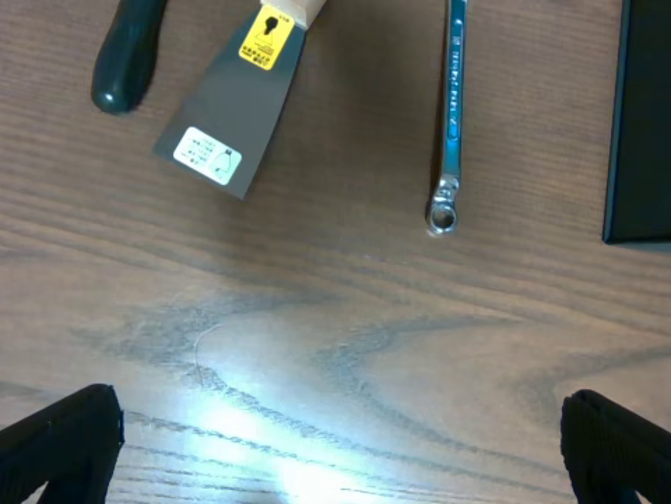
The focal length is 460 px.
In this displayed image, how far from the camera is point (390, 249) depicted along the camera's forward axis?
241 mm

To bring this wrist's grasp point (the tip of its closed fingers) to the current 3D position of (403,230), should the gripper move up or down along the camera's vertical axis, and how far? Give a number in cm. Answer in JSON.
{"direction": "up", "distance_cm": 4.5}

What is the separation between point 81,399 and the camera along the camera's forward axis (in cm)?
8.4

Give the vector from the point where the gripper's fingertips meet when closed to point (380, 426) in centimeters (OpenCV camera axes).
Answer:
(2.3, 5.8, 14.3)

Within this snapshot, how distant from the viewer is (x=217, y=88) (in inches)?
8.99

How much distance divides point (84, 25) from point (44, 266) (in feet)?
0.403

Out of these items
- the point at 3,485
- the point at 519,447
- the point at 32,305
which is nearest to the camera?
the point at 3,485

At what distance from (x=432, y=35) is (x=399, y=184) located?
84mm

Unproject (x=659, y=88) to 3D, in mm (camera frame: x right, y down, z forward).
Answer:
(164, -83, 225)

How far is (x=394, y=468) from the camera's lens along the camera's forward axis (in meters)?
0.238

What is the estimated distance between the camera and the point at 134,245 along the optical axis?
0.229 m

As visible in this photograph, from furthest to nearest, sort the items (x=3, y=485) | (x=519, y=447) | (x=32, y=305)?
(x=519, y=447)
(x=32, y=305)
(x=3, y=485)

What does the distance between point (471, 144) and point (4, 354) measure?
0.261 meters

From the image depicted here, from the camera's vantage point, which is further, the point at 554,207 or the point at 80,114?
the point at 554,207

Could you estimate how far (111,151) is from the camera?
0.752 ft

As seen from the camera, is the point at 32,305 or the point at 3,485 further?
the point at 32,305

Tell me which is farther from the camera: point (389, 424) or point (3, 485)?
point (389, 424)

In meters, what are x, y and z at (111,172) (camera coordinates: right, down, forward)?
(-0.113, -0.040, 0.229)

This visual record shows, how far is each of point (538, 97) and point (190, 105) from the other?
0.188 metres

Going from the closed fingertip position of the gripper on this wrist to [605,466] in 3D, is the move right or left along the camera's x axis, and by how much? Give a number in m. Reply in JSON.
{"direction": "right", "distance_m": 0.047}

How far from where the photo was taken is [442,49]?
246 millimetres

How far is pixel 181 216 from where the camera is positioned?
23.2cm

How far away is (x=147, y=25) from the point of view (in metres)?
0.223

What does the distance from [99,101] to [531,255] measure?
0.234m

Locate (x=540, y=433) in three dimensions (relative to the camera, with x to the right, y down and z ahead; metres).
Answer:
(0.113, 0.100, 0.246)

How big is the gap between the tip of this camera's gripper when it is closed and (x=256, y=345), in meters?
0.145

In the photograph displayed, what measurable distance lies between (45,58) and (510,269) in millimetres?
264
